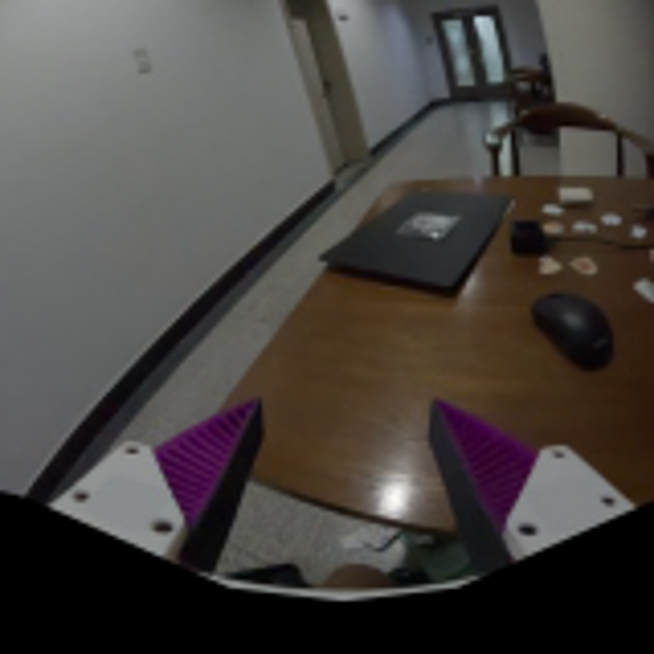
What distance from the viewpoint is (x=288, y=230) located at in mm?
2691

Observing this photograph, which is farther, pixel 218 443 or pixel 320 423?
pixel 320 423

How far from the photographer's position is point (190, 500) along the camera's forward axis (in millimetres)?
87

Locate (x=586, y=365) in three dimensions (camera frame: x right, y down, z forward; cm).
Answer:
(25.1, 4.8, 28.1)

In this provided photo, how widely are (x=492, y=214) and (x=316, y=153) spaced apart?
8.884 ft

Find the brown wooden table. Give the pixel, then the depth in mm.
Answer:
(418, 374), 352 mm

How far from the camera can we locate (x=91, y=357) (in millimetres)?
1470

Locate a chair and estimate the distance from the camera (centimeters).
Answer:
[562, 116], 97.5 centimeters

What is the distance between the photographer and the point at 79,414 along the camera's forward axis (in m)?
1.42

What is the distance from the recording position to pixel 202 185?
189.5 cm

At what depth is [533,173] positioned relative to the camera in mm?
2606

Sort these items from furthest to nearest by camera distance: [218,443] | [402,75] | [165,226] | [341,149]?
1. [402,75]
2. [341,149]
3. [165,226]
4. [218,443]

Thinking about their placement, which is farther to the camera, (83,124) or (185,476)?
(83,124)

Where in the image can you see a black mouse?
[574,329]

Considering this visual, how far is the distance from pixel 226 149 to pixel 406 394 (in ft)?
7.02

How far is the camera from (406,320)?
1.376ft

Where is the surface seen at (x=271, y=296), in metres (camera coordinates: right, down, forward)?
(-0.334, -0.180, 2.142)

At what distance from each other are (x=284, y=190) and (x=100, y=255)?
5.133ft

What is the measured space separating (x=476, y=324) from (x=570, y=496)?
1.062ft

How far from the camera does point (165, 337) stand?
73.59 inches

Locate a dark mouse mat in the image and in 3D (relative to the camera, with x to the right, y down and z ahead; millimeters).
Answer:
(418, 230), at (150, -154, 555)
